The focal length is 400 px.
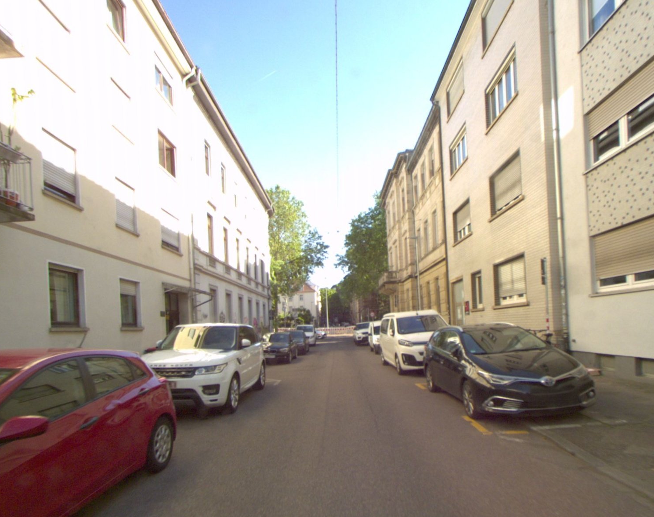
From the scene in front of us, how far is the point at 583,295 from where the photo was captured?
938 cm

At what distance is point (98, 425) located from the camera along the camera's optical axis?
11.1 feet

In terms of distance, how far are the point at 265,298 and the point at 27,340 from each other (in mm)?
25843

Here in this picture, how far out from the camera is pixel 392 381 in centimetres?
1129

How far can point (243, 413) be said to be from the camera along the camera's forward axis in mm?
7762

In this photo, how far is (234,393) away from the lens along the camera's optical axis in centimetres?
740

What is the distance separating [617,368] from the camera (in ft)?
26.4

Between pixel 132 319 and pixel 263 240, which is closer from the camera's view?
pixel 132 319

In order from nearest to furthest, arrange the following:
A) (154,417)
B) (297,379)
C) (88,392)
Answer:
(88,392)
(154,417)
(297,379)

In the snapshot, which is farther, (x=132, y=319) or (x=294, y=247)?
(x=294, y=247)

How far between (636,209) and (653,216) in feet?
1.58

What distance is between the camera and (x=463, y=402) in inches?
242

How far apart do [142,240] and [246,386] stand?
282 inches

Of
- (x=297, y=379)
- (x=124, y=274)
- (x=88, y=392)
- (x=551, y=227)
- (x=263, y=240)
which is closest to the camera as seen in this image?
(x=88, y=392)

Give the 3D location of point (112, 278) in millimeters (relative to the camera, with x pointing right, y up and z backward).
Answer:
(-5896, -591, -11167)

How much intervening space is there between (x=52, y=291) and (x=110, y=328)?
1736mm

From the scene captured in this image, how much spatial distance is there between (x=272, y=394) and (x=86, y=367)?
21.8 ft

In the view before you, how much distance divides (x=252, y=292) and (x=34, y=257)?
67.3 feet

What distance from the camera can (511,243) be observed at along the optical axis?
1282 cm

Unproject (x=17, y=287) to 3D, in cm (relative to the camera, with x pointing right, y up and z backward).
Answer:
(-596, -60, -782)

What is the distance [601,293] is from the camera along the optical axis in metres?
8.98

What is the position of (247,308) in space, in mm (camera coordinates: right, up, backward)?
(-5322, -3465, -26899)

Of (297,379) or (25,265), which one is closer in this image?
(25,265)
